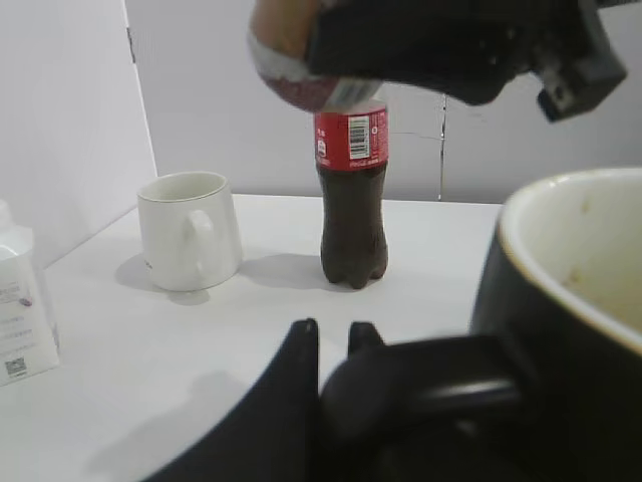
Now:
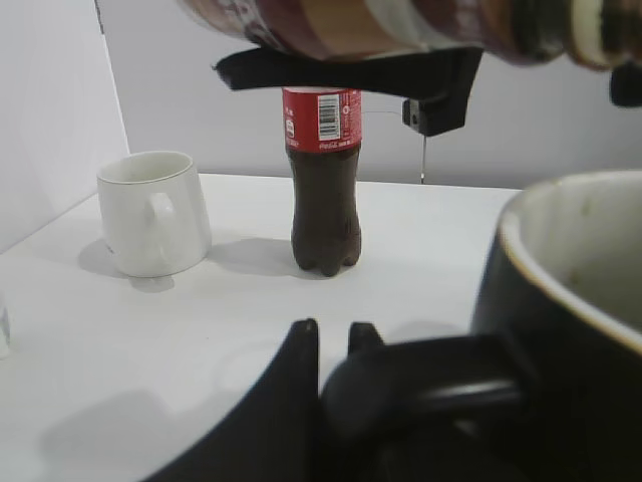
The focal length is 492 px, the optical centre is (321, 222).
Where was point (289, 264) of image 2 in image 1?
[318, 278]
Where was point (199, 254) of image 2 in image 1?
[231, 269]
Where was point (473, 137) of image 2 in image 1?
[488, 154]
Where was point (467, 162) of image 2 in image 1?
[486, 180]
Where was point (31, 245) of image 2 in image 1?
[71, 262]
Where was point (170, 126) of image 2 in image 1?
[197, 148]
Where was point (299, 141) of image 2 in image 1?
[330, 159]
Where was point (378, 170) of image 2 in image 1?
[403, 188]
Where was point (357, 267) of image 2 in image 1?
[383, 280]
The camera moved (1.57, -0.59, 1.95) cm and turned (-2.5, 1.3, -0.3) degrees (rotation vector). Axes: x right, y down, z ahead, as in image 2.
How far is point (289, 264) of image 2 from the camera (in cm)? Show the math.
Match in image 1: (318, 278)
Lens distortion: small
Corrected for the turn = (318, 278) rotated by (2.5, -1.3, 0.3) degrees = (307, 256)
Shift in x = 307 − 289 = 18 px
Pixels from centre = 307 − 321 = -14 px
Depth = (focal length × move right − pixels from centre × move ahead) / shift = (492 × 1.57 − (-14) × 1.95) / 18 = (772.44 − (-27.3)) / 18 = 799.74 / 18 = 44.4 cm
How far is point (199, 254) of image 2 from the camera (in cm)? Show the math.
Match in image 1: (231, 269)
Lens distortion: small
Corrected for the turn = (231, 269) rotated by (2.5, -1.3, 0.3) degrees = (220, 247)
Shift in x = 220 − 199 = 21 px
Pixels from centre = 220 − 321 = -101 px
Depth = (focal length × move right − pixels from centre × move ahead) / shift = (492 × 1.57 − (-101) × 1.95) / 21 = (772.44 − (-196.95)) / 21 = 969.39 / 21 = 46.2 cm
